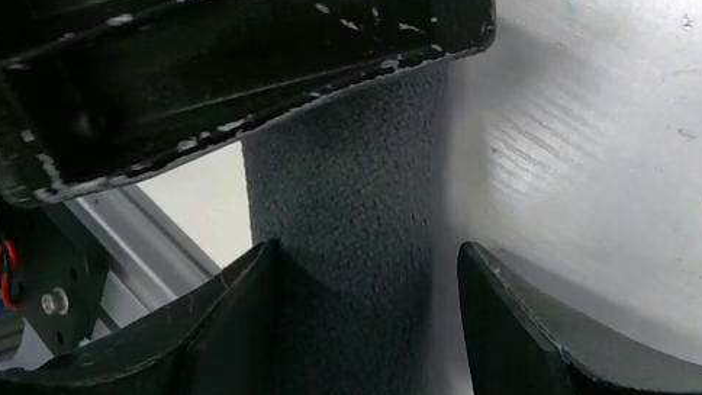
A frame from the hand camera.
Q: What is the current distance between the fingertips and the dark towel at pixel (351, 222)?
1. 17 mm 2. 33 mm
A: 1.
